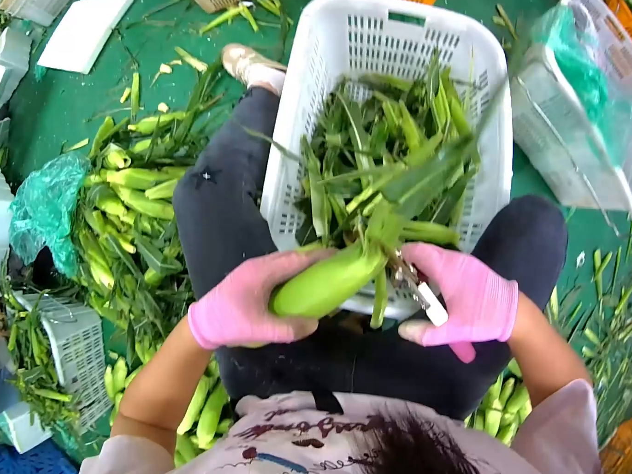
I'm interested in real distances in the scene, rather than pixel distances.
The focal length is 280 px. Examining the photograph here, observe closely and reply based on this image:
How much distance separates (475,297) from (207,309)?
0.833 ft

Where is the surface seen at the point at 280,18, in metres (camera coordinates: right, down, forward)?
(-0.089, -0.694, 0.701)

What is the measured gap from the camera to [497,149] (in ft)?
1.406

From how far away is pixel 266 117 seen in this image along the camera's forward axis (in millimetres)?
530

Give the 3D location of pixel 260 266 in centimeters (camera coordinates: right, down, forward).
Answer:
(-5.3, 2.9, 27.3)

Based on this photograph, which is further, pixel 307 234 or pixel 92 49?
pixel 92 49

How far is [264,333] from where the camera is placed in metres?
0.251

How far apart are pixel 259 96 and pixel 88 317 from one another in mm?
970

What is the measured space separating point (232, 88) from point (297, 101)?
1.390 feet

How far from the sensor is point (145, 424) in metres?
0.265

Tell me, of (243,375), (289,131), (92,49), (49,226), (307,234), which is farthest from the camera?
(92,49)

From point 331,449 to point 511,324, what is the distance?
18.9 cm

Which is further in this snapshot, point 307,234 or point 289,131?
point 307,234

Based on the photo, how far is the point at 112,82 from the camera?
31.04 inches

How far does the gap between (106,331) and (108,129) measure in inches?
30.62

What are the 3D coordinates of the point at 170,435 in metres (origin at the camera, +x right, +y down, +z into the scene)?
(-0.188, 0.281, 0.283)

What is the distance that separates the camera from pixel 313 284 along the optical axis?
10.05 inches

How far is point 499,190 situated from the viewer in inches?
16.74

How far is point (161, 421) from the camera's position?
0.273 metres

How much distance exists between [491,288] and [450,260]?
5.0 cm

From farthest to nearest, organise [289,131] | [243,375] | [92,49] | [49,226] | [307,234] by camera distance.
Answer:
1. [92,49]
2. [49,226]
3. [307,234]
4. [289,131]
5. [243,375]

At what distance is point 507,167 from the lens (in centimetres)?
41.0
